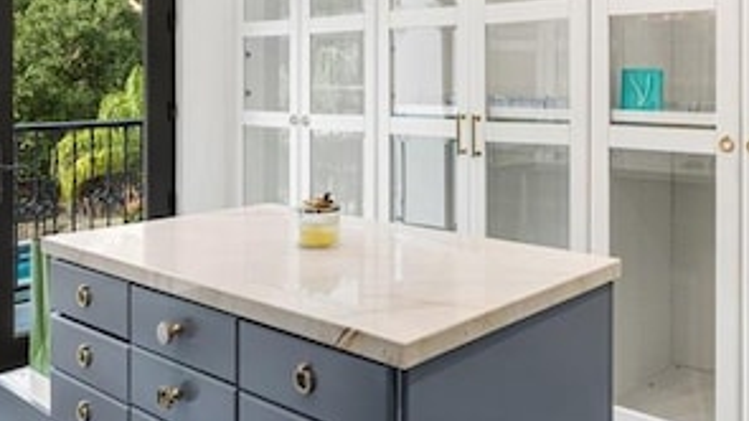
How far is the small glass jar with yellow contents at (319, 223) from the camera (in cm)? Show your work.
Opposite edges: (325, 191), (325, 249)
Real size ≈ 13.8 cm
Size in pixels = 249 − 191 = 58 px
Focal length ≈ 810 px
Distance from the camera = focal length × real size ÷ size in pixels = 810 × 13.8 ÷ 58 = 192.7 cm
